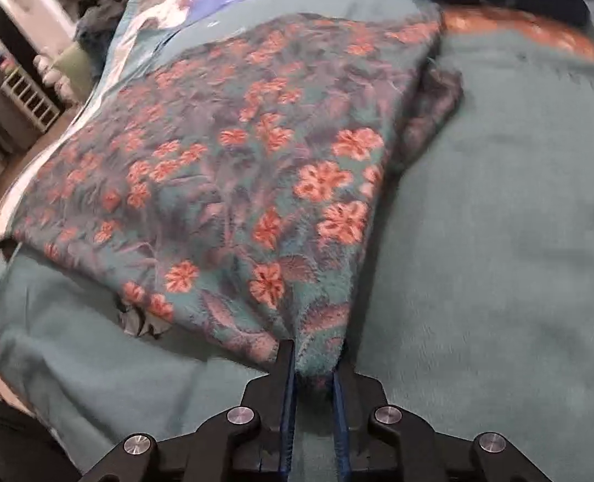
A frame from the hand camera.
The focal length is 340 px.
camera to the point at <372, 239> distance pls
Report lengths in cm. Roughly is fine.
Roughly 13 cm.
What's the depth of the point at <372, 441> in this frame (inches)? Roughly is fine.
3 in or so.
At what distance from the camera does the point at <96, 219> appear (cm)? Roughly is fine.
It's roughly 20 cm from the lens.
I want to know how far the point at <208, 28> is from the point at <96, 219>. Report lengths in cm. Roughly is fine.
37 cm
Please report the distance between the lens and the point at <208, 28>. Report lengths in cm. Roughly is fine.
41 cm.
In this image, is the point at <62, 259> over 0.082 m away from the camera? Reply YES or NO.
YES
